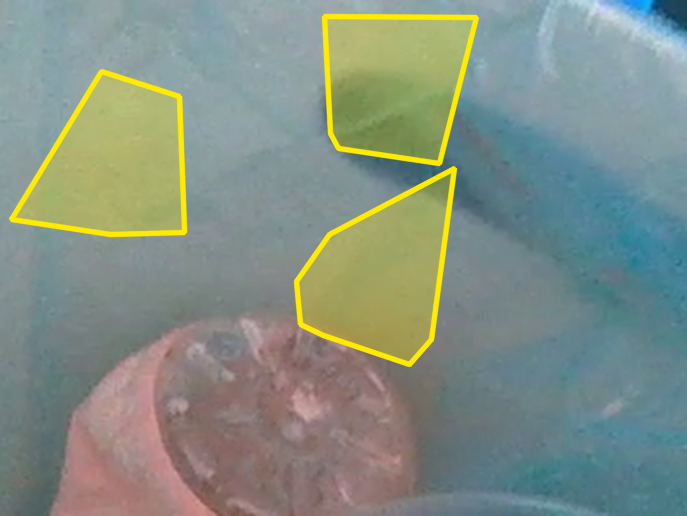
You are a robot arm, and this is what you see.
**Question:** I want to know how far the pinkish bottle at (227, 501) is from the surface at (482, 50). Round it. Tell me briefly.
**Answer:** Estimated: 9 centimetres.

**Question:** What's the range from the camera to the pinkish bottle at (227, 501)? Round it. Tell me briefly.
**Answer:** Estimated at 18 centimetres.

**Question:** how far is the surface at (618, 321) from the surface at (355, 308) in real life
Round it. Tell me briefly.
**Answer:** That's roughly 7 centimetres.

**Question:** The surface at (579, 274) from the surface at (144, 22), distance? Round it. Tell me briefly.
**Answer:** Straight line: 9 centimetres.

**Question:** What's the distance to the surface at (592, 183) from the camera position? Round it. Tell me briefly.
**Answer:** 17 centimetres.

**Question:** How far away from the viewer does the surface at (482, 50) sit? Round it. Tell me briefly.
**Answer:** The surface at (482, 50) sits about 17 centimetres away.

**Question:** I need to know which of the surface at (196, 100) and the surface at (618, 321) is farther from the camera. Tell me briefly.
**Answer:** The surface at (196, 100) is farther.

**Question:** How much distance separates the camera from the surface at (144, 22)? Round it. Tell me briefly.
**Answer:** I'd say 18 centimetres.

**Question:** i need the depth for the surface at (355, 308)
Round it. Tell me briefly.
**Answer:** 22 centimetres from the camera.

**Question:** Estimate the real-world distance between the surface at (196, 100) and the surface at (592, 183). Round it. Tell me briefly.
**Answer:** Straight line: 7 centimetres.

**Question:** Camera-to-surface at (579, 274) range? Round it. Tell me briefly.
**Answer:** It's roughly 17 centimetres from the lens.

